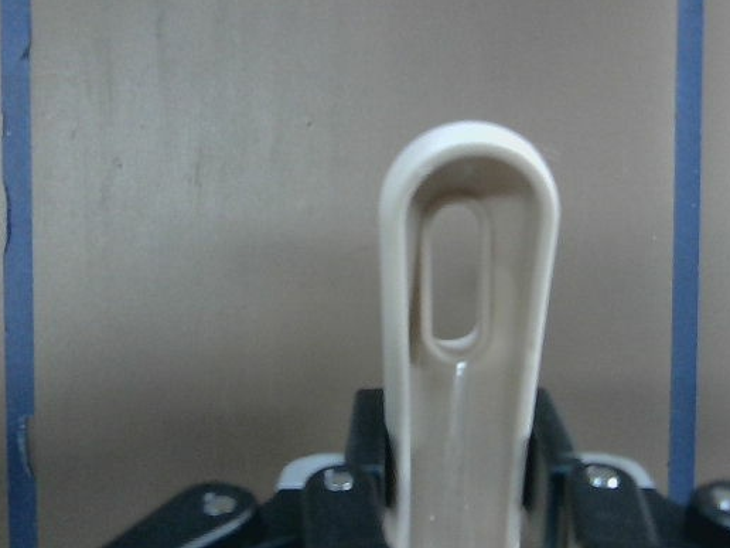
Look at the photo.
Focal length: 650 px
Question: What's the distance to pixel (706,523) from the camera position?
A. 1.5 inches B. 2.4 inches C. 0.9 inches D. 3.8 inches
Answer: D

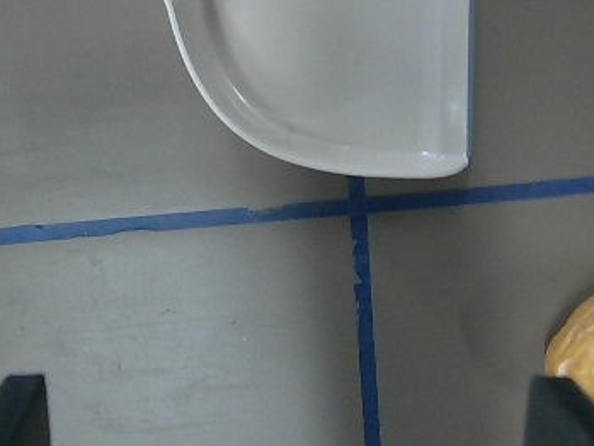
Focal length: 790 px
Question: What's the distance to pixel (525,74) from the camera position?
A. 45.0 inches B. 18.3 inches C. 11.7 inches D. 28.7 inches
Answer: B

